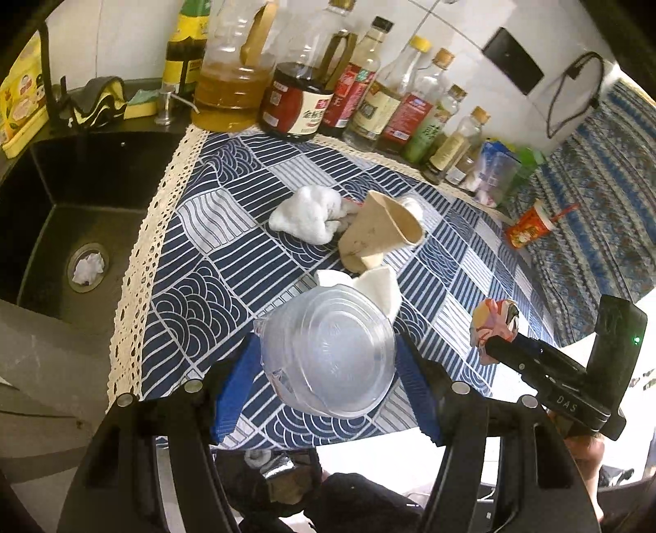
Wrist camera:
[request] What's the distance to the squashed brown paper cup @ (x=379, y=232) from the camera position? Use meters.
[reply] 0.241m.
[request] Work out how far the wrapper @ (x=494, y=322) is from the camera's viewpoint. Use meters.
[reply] 0.184m.
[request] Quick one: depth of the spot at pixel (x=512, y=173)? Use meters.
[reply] 0.495m.
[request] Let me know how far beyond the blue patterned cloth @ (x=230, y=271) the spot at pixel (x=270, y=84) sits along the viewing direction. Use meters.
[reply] 0.065m.
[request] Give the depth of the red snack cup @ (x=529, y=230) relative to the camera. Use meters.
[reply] 0.484m.
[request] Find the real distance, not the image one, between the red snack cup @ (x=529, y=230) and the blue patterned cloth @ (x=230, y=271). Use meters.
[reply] 0.658m.
